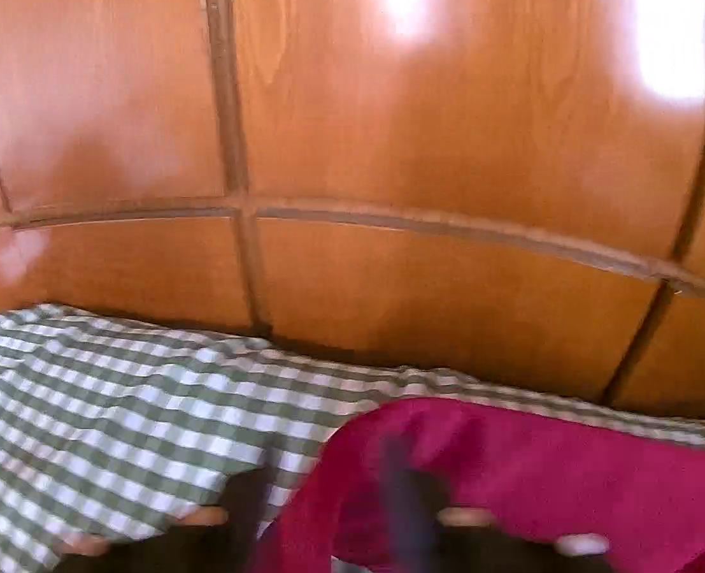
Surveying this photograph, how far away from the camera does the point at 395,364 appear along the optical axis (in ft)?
1.262

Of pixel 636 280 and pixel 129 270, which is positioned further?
pixel 129 270

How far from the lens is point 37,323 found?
1.299ft

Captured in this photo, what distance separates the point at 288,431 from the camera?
290mm

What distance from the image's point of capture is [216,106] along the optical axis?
278 millimetres

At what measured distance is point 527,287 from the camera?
0.318 metres

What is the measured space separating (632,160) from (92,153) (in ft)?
1.551

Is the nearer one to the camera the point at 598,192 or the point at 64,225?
the point at 598,192

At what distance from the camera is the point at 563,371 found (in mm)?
351

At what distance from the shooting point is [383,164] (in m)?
0.287

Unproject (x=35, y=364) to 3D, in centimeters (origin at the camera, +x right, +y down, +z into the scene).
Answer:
(-35.9, 7.5, 33.3)

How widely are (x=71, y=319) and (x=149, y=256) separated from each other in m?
0.164

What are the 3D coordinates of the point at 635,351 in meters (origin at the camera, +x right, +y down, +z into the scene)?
(0.290, 0.053, 0.321)

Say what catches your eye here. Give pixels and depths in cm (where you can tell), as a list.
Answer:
- wardrobe (391,144): 27.8 cm
- green-and-white checked sheet (72,405): 29.5 cm
- crimson cloth (550,482)

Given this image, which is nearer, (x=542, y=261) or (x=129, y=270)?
(x=542, y=261)

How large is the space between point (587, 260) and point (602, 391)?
6.37 inches

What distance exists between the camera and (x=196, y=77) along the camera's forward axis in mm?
266

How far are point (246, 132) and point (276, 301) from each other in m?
0.161
